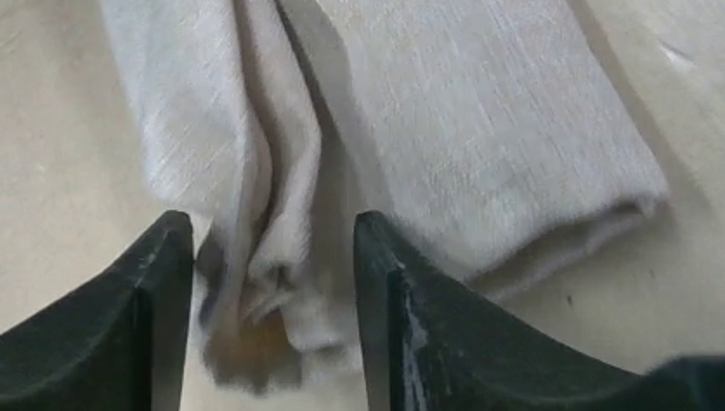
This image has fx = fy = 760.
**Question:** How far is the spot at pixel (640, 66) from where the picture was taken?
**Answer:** 13.7cm

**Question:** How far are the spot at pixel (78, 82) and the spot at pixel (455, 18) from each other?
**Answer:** 12.9cm

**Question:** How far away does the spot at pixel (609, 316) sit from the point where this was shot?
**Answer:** 14.4cm

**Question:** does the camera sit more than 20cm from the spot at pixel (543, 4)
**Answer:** no

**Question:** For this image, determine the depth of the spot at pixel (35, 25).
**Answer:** 23.4cm

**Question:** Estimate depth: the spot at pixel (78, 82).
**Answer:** 22.2cm

